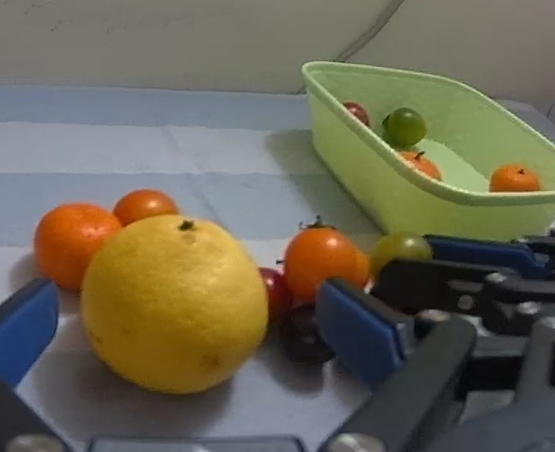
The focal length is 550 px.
The distance from the camera to the spot at pixel <393, 89> comes out to 41.2 cm.
From the lens, the spot at pixel <139, 125> is about 34.5 cm away.
From the viewpoint of this photo, the spot at pixel <22, 429> is 6.3 cm away.
The distance separating the spot at pixel <82, 100> and the spot at pixel <22, 429> is roughly 33.2 cm.
Between the spot at pixel <383, 123> and the spot at pixel <82, 100>, the nearer to the camera turns out to be the spot at pixel <82, 100>.
